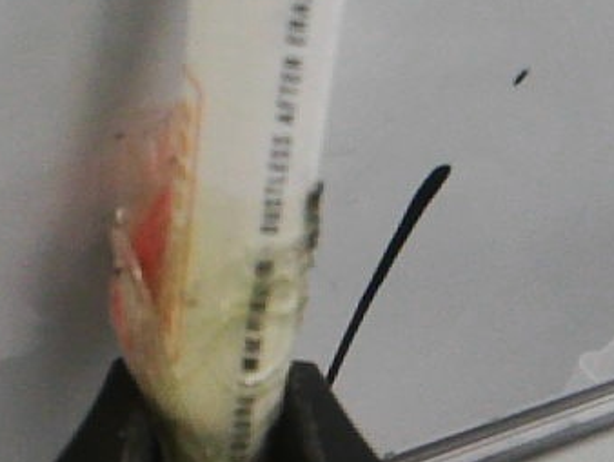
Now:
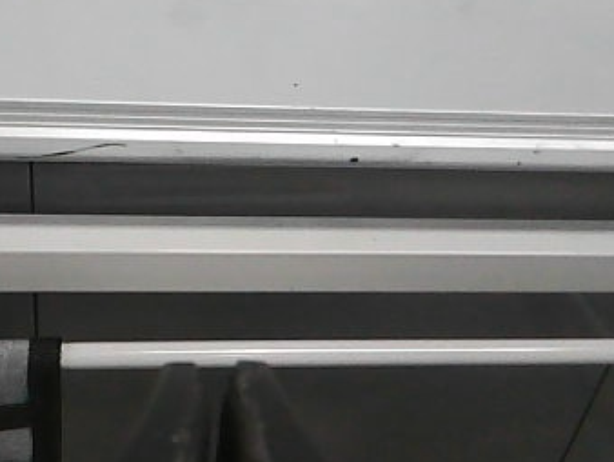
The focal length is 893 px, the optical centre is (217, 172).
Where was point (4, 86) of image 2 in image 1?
out of view
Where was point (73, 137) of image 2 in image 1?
out of view
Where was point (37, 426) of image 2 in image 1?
out of view
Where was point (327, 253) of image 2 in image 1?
out of view
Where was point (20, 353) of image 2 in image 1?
out of view
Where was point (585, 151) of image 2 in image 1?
out of view
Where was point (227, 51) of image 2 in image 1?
out of view
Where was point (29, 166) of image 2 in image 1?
out of view
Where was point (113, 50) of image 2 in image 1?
out of view
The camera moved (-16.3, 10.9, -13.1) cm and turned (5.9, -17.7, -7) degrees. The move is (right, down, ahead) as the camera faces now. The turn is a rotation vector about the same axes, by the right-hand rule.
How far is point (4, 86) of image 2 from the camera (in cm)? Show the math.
Same point in image 1: out of view, so can't triangulate
Depth ≈ 26.3 cm
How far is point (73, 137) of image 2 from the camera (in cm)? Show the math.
Same point in image 1: out of view, so can't triangulate
Depth ≈ 27.0 cm
